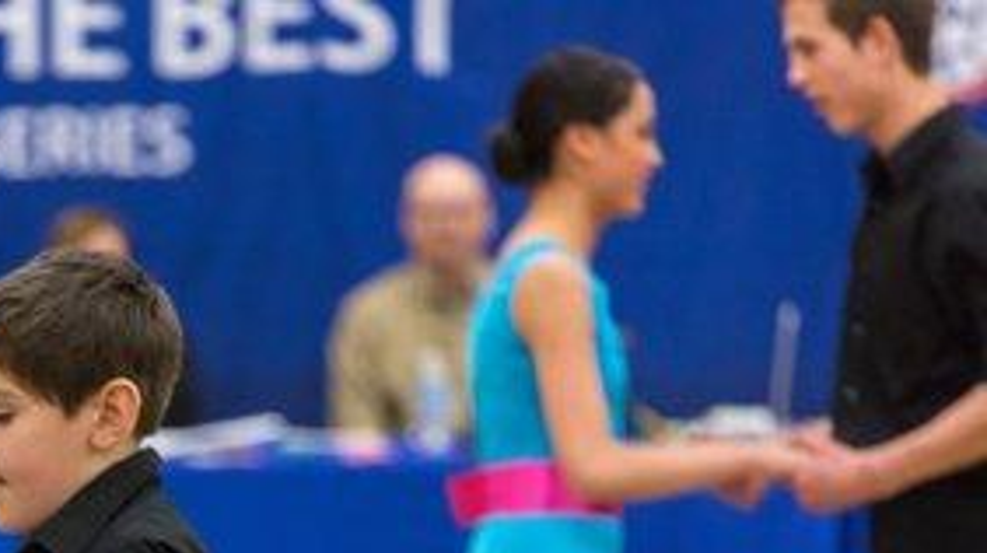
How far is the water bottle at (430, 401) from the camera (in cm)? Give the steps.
Edge pixels: (440, 352), (426, 451)
Real size: about 27.8 cm
Size in pixels = sqrt((440 - 426)^2 + (451 - 352)^2) = 100 px
Focal length: about 8400 px
Depth = focal length * real size / size in pixels = 8400 * 27.8 / 100 = 2335.2 cm
